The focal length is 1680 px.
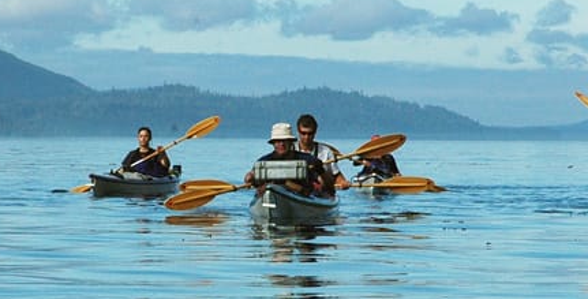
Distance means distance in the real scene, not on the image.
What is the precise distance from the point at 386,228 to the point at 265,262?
8.98 metres

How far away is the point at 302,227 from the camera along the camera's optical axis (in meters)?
31.8

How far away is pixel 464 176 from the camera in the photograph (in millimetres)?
78710

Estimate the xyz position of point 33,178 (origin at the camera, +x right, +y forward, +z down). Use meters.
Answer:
(-10.63, 68.31, 1.16)

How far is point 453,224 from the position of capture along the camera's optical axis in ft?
117

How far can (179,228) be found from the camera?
106 feet

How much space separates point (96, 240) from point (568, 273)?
30.0 feet

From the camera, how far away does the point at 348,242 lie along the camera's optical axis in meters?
28.7

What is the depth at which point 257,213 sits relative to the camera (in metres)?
31.7

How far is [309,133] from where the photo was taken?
31.6 metres

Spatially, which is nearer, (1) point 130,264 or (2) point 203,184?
(1) point 130,264

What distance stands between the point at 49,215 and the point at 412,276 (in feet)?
56.1

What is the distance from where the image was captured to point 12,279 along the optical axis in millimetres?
21466

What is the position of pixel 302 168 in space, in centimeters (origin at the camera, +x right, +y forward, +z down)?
(15, 3101, 35)

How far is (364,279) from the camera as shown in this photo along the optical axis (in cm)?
2190

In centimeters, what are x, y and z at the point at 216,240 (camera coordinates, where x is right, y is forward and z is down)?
(-133, 2889, 157)

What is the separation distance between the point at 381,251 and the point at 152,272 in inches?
208

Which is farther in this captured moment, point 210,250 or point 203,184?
point 203,184

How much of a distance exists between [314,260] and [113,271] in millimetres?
3332

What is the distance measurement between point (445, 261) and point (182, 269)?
437 centimetres
